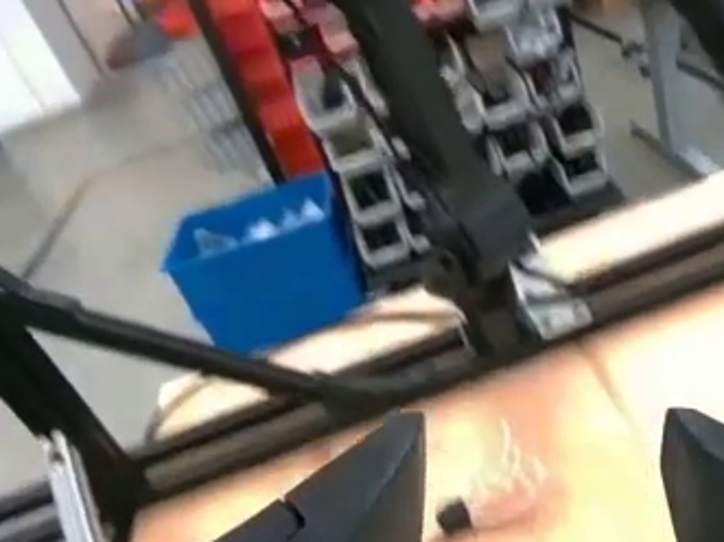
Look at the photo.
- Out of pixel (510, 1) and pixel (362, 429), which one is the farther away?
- Pixel (510, 1).
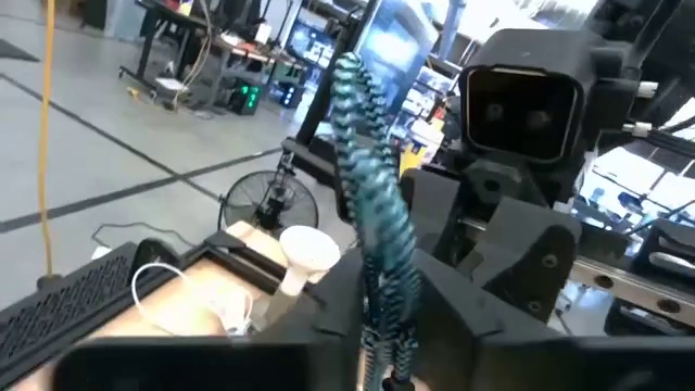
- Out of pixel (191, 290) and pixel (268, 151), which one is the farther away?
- Pixel (268, 151).
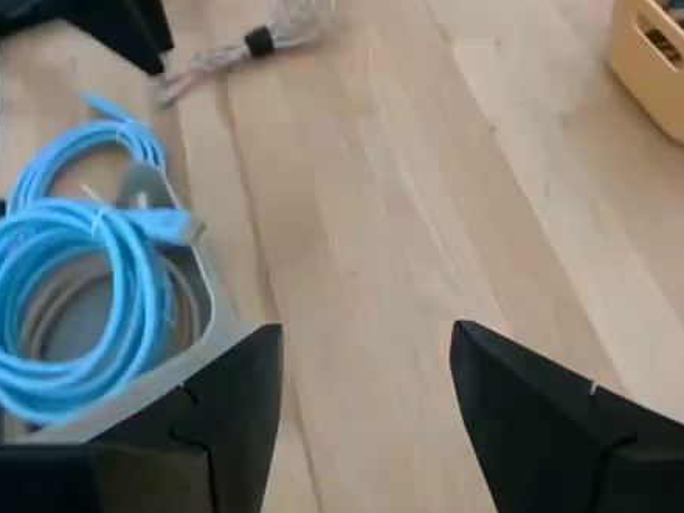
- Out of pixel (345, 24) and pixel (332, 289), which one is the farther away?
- Pixel (345, 24).
